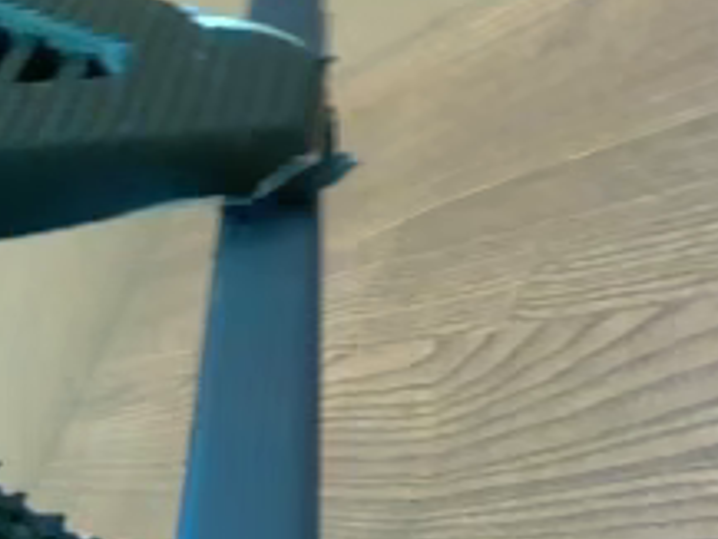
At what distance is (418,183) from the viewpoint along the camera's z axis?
2.066 feet

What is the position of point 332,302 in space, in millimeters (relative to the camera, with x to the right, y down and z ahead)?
(-18, 19, 635)

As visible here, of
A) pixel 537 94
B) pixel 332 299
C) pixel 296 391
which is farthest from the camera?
pixel 332 299

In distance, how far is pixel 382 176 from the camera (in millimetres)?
673

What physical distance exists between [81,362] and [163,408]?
21.5 centimetres

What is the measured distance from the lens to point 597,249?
470 mm

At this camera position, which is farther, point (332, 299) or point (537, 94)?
point (332, 299)

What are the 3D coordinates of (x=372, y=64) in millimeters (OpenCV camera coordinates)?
(7, -148, 778)

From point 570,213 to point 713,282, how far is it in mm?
99

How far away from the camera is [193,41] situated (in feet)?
0.273

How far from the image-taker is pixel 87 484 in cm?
79.0

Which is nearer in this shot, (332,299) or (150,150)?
(150,150)

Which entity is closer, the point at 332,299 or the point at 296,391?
the point at 296,391

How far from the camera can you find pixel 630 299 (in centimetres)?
43.9

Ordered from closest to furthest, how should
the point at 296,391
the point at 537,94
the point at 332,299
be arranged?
the point at 296,391, the point at 537,94, the point at 332,299

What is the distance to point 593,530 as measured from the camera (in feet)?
1.273

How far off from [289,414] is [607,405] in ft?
1.190

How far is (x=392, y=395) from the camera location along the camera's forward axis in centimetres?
53.4

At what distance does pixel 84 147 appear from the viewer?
0.073 m

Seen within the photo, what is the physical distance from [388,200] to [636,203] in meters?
0.206

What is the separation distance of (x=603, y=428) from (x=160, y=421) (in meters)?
0.405

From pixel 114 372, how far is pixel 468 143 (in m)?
0.410

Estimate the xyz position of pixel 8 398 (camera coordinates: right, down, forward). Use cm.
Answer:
(-30.2, 11.1, 89.5)
